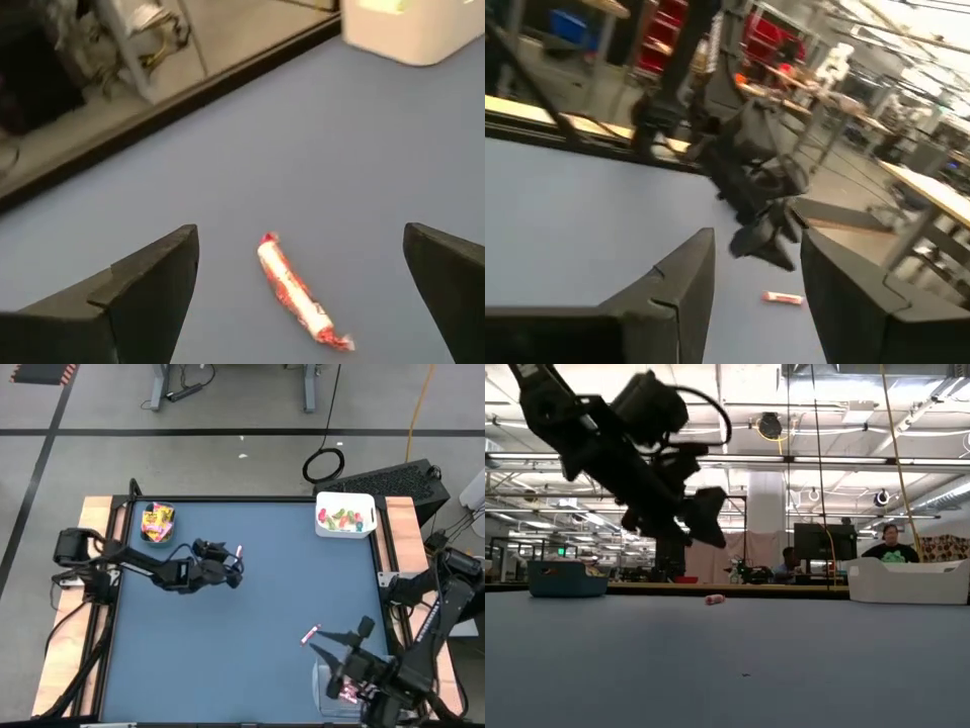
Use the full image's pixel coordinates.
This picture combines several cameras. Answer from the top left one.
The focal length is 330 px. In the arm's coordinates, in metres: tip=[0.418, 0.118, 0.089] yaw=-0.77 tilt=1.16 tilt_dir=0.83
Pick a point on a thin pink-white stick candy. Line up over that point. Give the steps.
Thin pink-white stick candy: pixel (294, 301)
Spot straight below the gripper: (302, 343)
Error right in the image ≈ -0.002 m
Error up in the image ≈ 0.019 m
Image right, in the arm's axes = (cos(yaw), sin(yaw)) = (cos(-0.77), sin(-0.77)) = (0.718, -0.696)
Image up, in the arm's axes = (-sin(yaw), cos(yaw)) = (0.696, 0.718)
Move = error right · image right + error up · image up = -0.002 · (0.718, -0.696) + 0.019 · (0.696, 0.718) = (0.012, 0.015) m
New position = tip + move = (0.418, 0.118) + (0.012, 0.015) = (0.430, 0.133) m
Distance to move = √(0.012² + 0.015²) = 0.019 m
Already lined up (within 0.02 m)? 0.019 < 0.02, so yes
